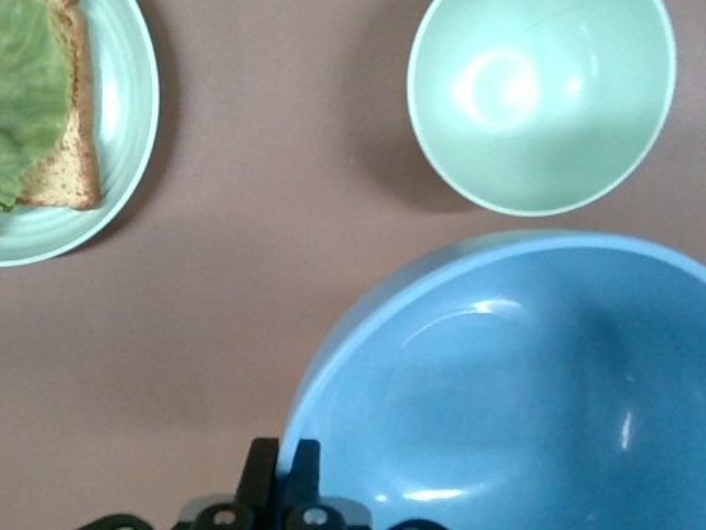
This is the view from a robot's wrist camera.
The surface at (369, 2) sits 334 millimeters from the camera.
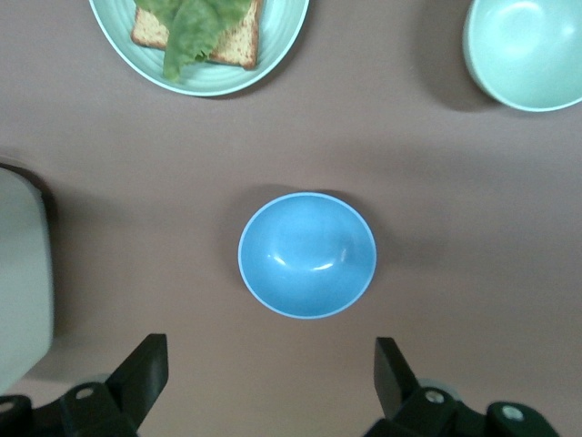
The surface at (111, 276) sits 423 millimeters from the camera.
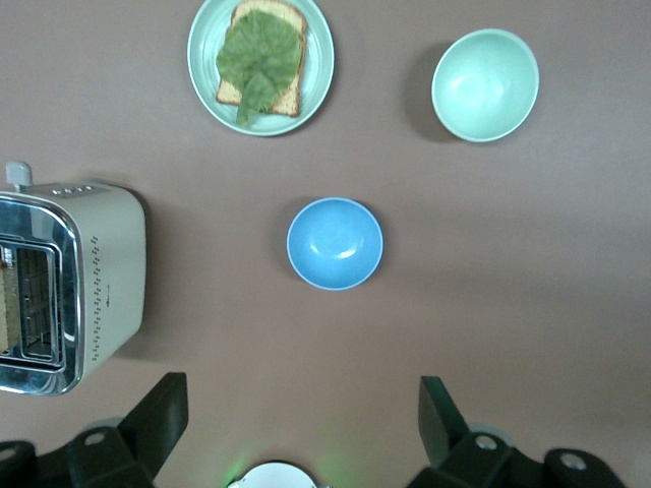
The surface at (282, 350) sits 660 millimeters from the camera.
